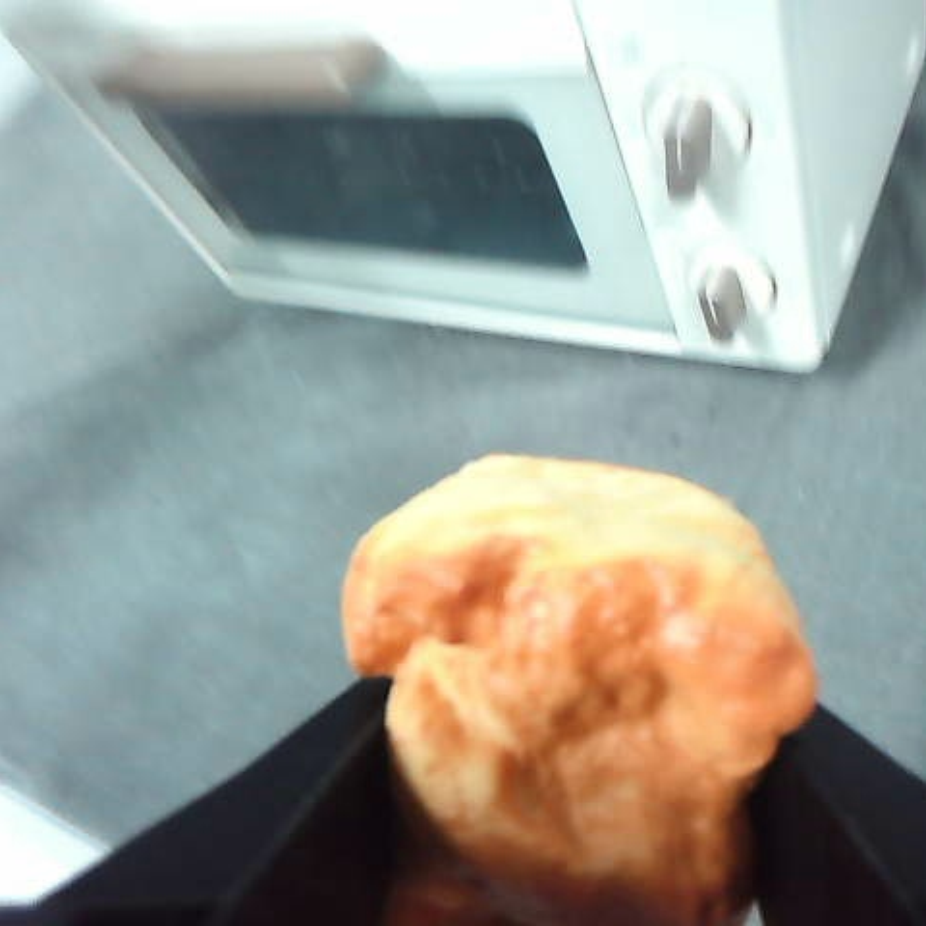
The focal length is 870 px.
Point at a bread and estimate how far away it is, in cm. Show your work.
Pixel: (581, 658)
Opposite edges: (393, 687), (815, 694)
Apparent size = sqrt((815 - 393)^2 + (694 - 687)^2) = 422 px
True size: about 4.3 cm
Depth = focal length * true size / apparent size = 870 * 4.3 / 422 = 8.9 cm
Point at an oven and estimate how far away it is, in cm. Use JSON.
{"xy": [516, 174], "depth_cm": 35.3}
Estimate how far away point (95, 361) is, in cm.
58.3
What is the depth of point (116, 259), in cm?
64.3
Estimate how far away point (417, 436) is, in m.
0.463
